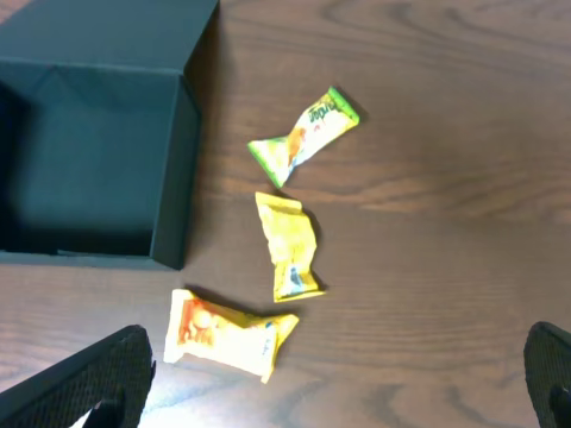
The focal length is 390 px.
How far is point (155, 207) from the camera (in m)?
0.404
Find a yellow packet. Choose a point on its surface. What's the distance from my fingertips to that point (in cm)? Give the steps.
Where the fingertips would meet: at (331, 353), depth ≈ 9.5 cm
Yellow packet: at (228, 337), depth ≈ 35.3 cm
Ahead = object depth − fingertip depth = 35.3 − 9.5 = 25.8 cm
Right of the fingertips ≈ -9.4 cm
Down from the fingertips ≈ 8.0 cm
Distance = √(ahead² + right² + down²) = √(25.8² + (-9.4)² + 8.0²) = 28.6 cm
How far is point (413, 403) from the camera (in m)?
0.381
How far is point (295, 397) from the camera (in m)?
0.374
